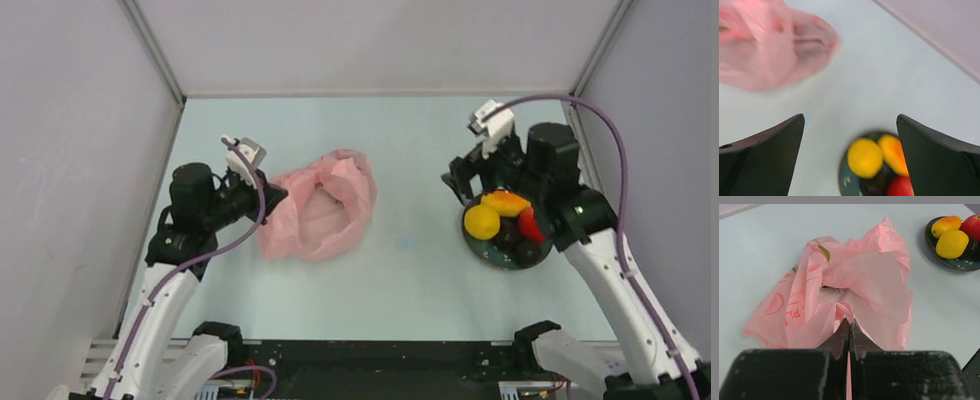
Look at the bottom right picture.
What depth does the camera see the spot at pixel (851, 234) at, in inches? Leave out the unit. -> 19.2
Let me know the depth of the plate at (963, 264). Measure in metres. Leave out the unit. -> 0.486
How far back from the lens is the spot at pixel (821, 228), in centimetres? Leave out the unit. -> 48.4
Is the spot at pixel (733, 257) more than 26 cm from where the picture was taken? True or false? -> true
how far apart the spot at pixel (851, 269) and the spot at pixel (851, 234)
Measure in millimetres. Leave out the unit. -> 226
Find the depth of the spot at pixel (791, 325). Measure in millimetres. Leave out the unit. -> 300
